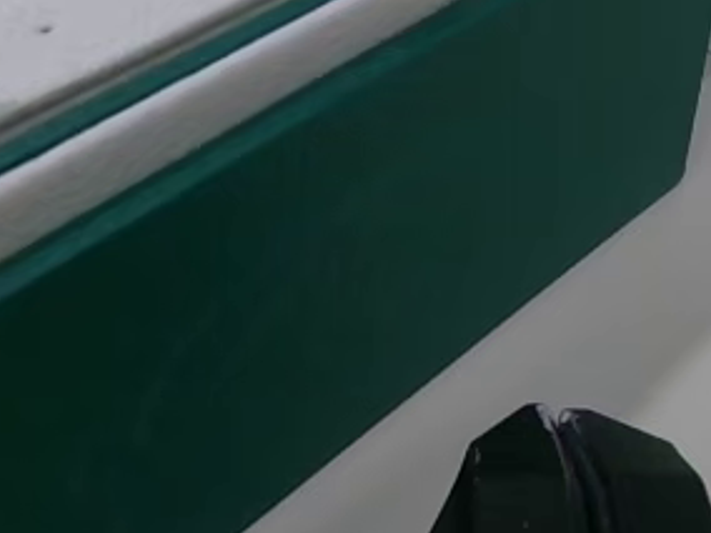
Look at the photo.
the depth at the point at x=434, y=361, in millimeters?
Roughly 143mm from the viewpoint.

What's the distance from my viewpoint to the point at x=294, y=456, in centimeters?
Somewhere near 13.0cm.

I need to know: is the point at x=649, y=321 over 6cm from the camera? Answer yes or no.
Yes.

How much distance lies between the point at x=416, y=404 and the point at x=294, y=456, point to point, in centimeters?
Just about 2.2cm.

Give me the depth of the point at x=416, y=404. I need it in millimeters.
Looks like 144mm.

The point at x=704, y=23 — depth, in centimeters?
14.7cm, roughly.

